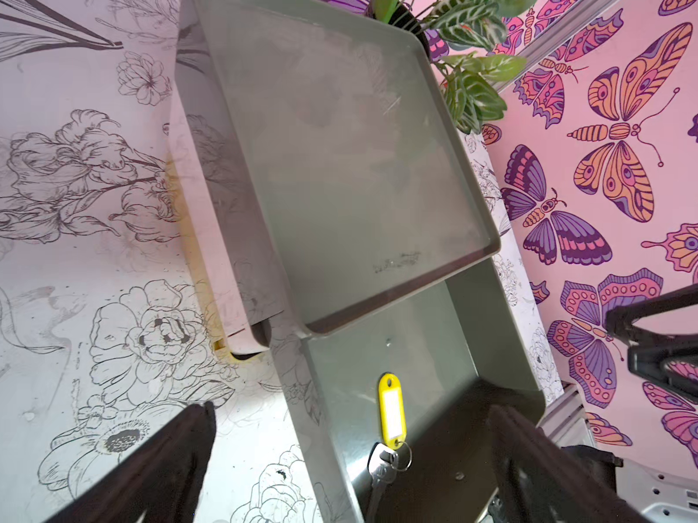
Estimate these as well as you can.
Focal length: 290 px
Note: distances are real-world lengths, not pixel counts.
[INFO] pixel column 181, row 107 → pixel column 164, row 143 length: 15.8 centimeters
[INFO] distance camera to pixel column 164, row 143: 33.1 centimeters
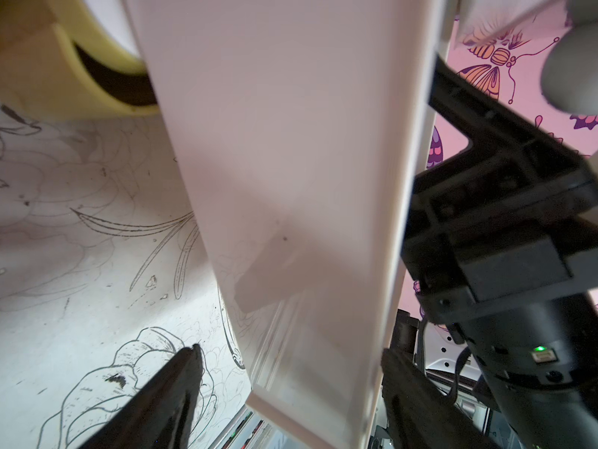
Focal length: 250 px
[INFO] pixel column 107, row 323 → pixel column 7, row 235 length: 5.6 centimeters
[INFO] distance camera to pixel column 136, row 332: 13.9 centimeters
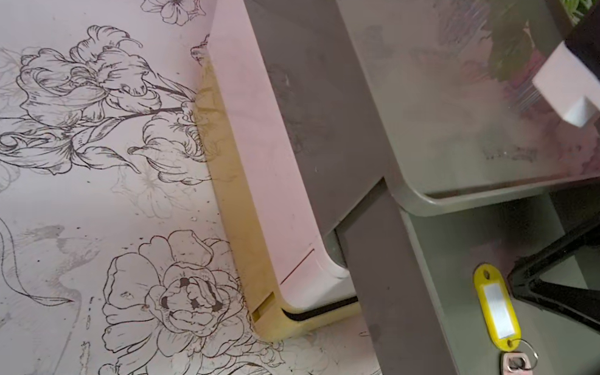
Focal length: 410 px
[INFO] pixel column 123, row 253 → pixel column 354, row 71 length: 22.5 centimeters
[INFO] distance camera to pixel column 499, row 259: 23.1 centimeters
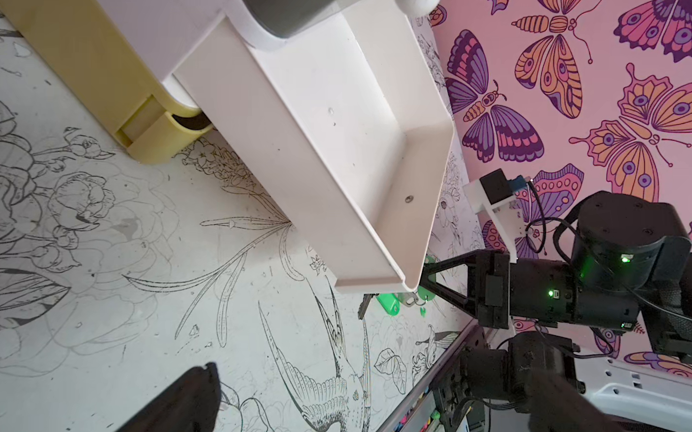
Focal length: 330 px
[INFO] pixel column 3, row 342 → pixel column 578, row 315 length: 39.2 centimeters
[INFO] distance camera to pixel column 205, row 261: 24.5 centimeters
